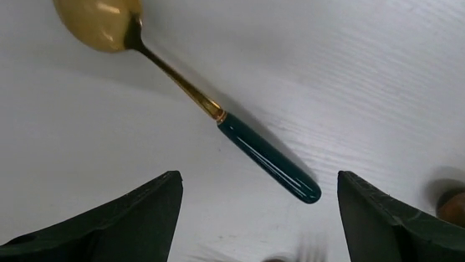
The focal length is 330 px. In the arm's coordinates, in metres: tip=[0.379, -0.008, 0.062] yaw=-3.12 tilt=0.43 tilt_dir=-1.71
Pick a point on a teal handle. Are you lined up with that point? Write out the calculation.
Teal handle: at (261, 151)
Where the gripper would land: (254, 138)
Offset right in the picture ≈ 0.004 m
Offset up in the picture ≈ -0.008 m
Picture right, in the arm's axes = (cos(yaw), sin(yaw)) = (cos(-3.12), sin(-3.12)) = (-1.000, -0.022)
Picture up, in the arm's axes = (-sin(yaw), cos(yaw)) = (0.022, -1.000)
Move = offset right * picture right + offset up * picture up = 0.004 * (-1.000, -0.022) + (-0.008) * (0.022, -1.000) = (-0.004, 0.008) m
New position = tip + move = (0.379, -0.008) + (-0.004, 0.008) = (0.375, 0.000) m
Length of the move = sqrt((-0.004)^2 + 0.008^2) = 0.009 m
Lined up (within 0.02 m)? 0.009 < 0.02, so yes
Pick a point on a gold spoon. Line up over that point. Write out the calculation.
Gold spoon: at (97, 2)
Where the gripper would land: (254, 138)
Offset right in the picture ≈ -0.064 m
Offset up in the picture ≈ 0.073 m
Picture right, in the arm's axes = (cos(yaw), sin(yaw)) = (cos(-3.12), sin(-3.12)) = (-1.000, -0.022)
Picture up, in the arm's axes = (-sin(yaw), cos(yaw)) = (0.022, -1.000)
Move = offset right * picture right + offset up * picture up = -0.064 * (-1.000, -0.022) + 0.073 * (0.022, -1.000) = (0.066, -0.072) m
New position = tip + move = (0.379, -0.008) + (0.066, -0.072) = (0.445, -0.080) m
Length of the move = sqrt(0.066^2 + (-0.072)^2) = 0.098 m
Lined up to begin with (within 0.02 m)? 0.098 >= 0.02, so no
